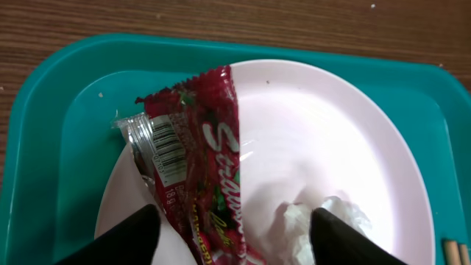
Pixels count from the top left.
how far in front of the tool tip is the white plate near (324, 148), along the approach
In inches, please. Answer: ~2.6 inches.
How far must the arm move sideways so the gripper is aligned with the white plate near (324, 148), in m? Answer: 0.059 metres right.
